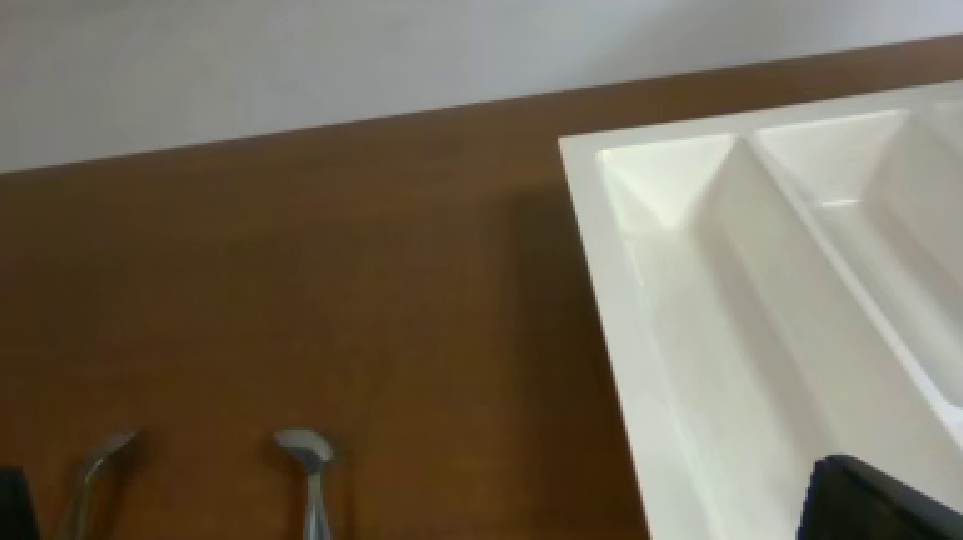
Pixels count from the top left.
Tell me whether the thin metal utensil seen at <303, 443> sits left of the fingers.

Yes

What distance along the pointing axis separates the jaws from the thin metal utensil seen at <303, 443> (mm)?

187 mm

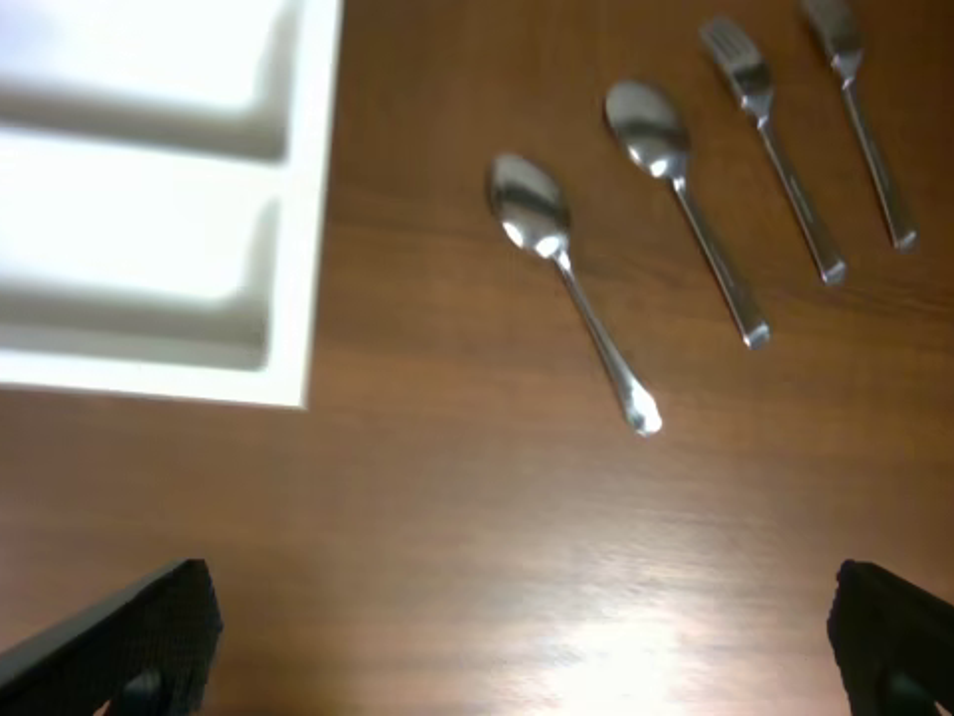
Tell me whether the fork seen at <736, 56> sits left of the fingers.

No

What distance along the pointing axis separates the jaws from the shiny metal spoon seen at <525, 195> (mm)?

320 mm

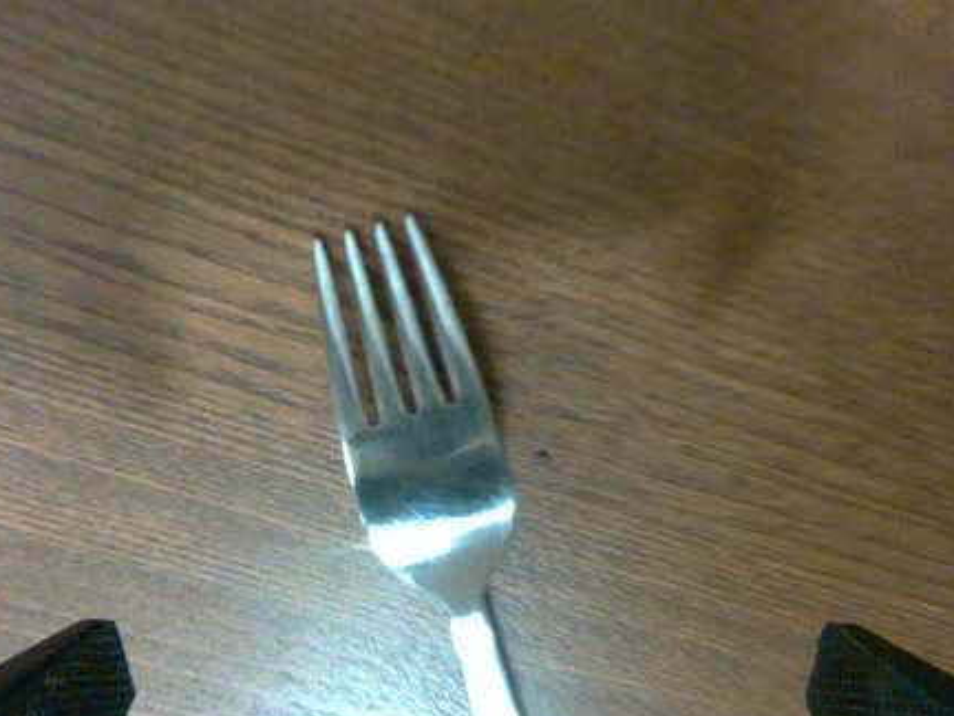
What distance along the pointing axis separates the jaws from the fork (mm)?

35 mm

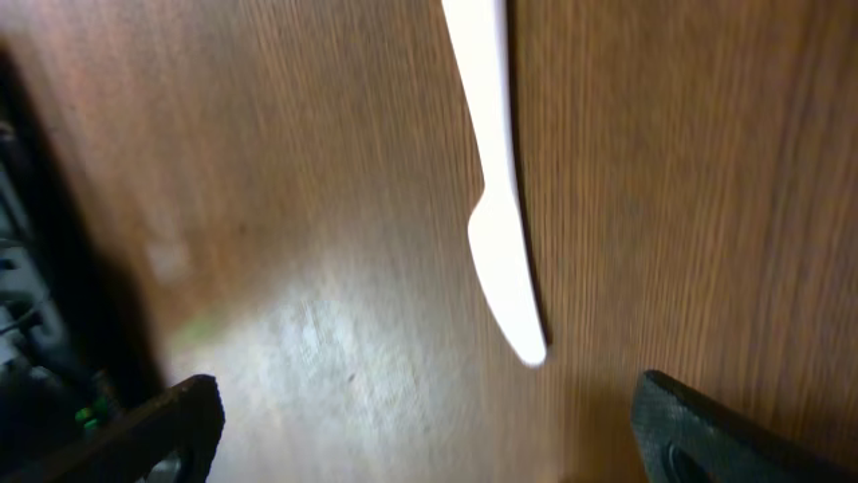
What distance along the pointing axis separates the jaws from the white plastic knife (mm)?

94 mm

